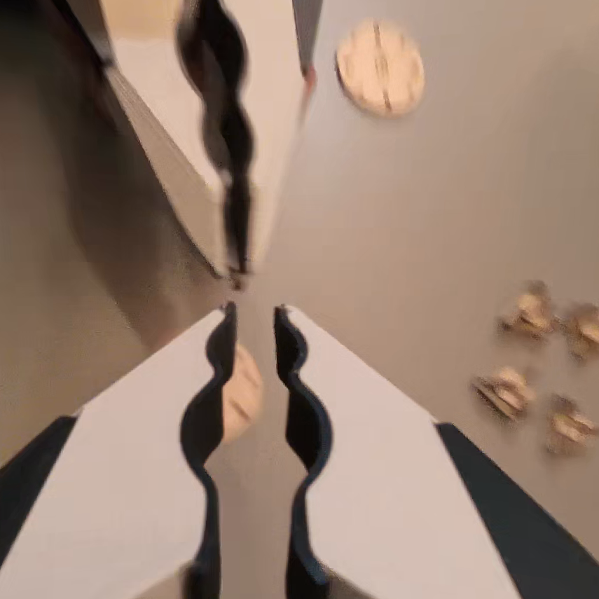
measured distance the point at [409, 78] to the assemblies at [508, 393] = 0.188 metres
depth reading for the assemblies at [508, 393] = 0.305 metres
proximity winner the point at [258, 241] vs the point at [409, 78] = the point at [258, 241]
